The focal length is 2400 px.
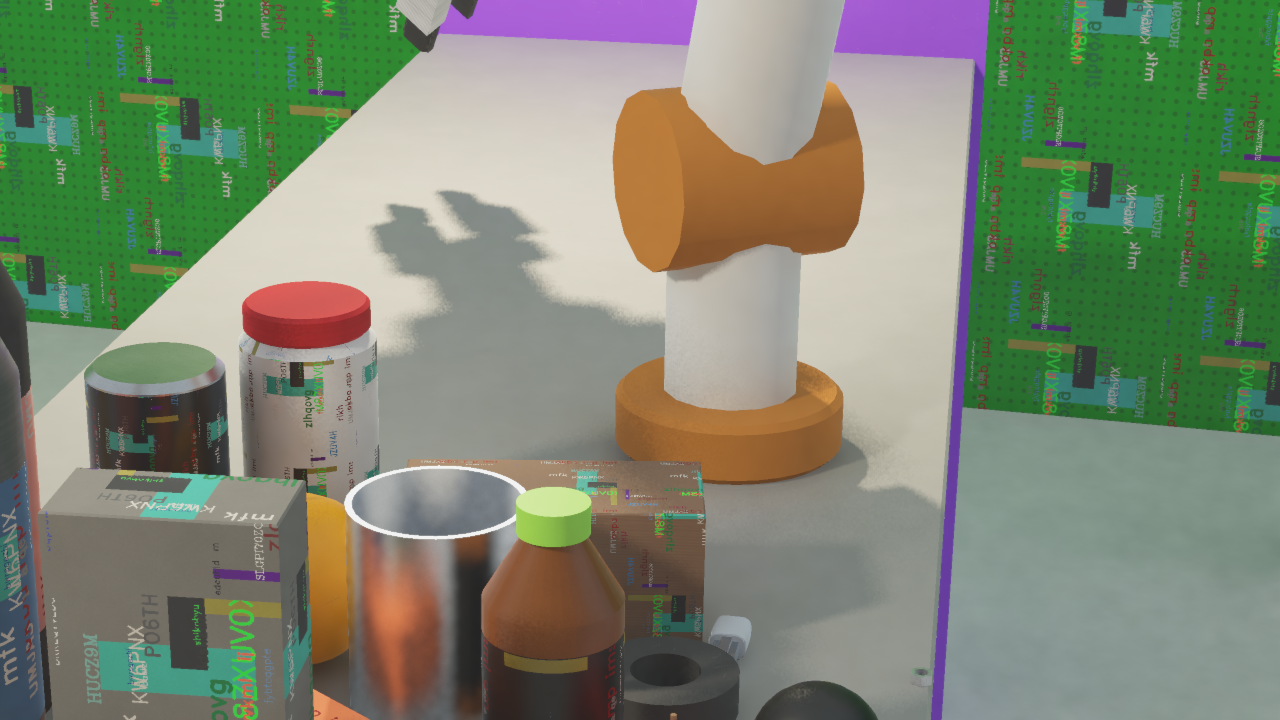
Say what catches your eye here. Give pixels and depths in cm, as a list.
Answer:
- nut [921,676]: 110.2 cm

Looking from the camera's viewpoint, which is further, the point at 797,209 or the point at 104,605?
the point at 797,209

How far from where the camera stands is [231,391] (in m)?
1.45

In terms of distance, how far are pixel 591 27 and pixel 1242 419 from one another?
1.54 m

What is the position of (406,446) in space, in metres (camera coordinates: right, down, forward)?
(-0.133, 0.049, 1.368)

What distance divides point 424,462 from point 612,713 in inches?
9.12

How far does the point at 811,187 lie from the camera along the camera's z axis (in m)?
1.29

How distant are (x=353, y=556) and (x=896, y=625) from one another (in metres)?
0.29

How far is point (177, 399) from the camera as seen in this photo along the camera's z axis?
1114 mm

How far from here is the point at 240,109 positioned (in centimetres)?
370.2

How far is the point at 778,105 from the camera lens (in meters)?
1.26

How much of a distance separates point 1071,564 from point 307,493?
2.11m

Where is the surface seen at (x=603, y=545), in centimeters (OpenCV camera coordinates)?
(-1.7, 8.6, 111.2)

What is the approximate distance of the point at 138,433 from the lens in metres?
1.12

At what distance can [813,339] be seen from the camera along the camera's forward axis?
1.55 metres

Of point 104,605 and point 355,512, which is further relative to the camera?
point 355,512

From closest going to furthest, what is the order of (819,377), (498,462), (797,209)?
(498,462) < (797,209) < (819,377)

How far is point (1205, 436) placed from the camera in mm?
3514
